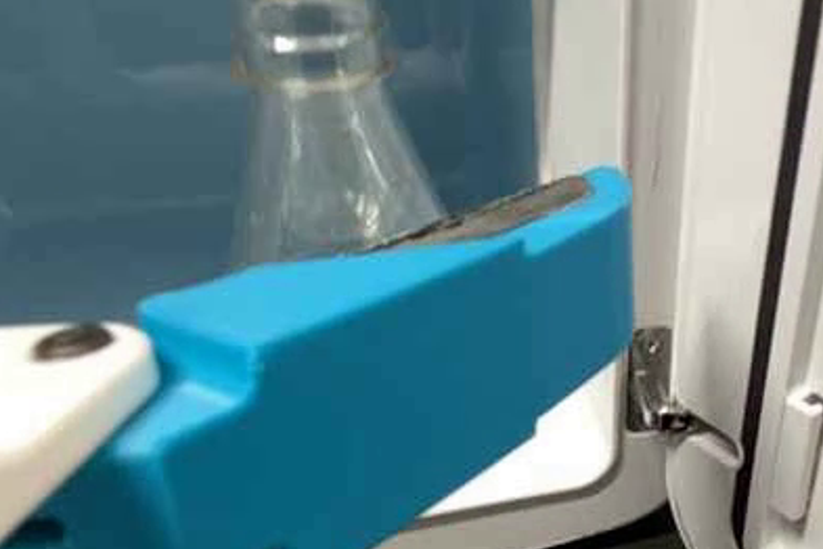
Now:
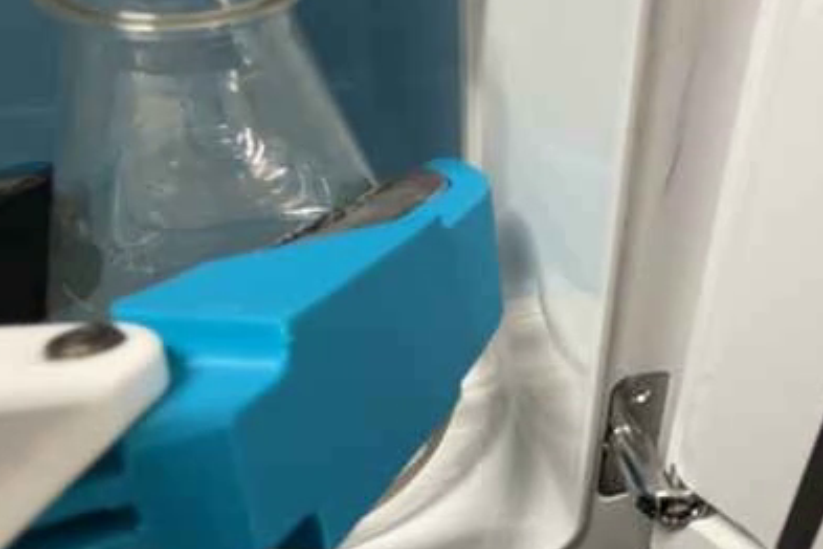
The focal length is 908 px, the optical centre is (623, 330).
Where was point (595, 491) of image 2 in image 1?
[624, 426]
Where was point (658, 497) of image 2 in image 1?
[661, 414]
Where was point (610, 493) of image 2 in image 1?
[636, 430]
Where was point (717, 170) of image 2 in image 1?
[681, 169]
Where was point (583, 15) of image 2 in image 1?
[598, 81]
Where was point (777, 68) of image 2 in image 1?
[706, 98]
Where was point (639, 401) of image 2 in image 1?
[651, 351]
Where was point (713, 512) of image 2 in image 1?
[701, 425]
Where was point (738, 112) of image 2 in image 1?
[688, 129]
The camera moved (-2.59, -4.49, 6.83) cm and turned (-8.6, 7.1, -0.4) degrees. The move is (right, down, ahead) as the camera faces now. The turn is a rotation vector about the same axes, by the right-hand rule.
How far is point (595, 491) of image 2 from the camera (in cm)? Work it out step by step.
Same point in image 1: (624, 426)
Lens distortion: small
Without the rotation = (624, 426) rotated by (8.6, -7.1, 0.4) degrees = (511, 289)
Shift in y = 289 - 491 = -202 px
Pixels from centre = 289 - 330 = -41 px
Depth = (focal length × move down - pixels from centre × move ahead) / shift = (908 × (-4.49) - (-41) × 6.83) / (-202) = (-4076.92 - (-280.03)) / (-202) = -3796.89 / (-202) = 18.8 cm
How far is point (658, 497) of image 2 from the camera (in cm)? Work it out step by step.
Same point in image 1: (661, 414)
Lens distortion: small
Without the rotation = (661, 414) rotated by (8.6, -7.1, 0.4) degrees = (548, 277)
Shift in y = 277 - 497 = -220 px
Pixels from centre = 277 - 330 = -53 px
Depth = (focal length × move down - pixels from centre × move ahead) / shift = (908 × (-4.49) - (-53) × 6.83) / (-220) = (-4076.92 - (-361.99)) / (-220) = -3714.93 / (-220) = 16.9 cm
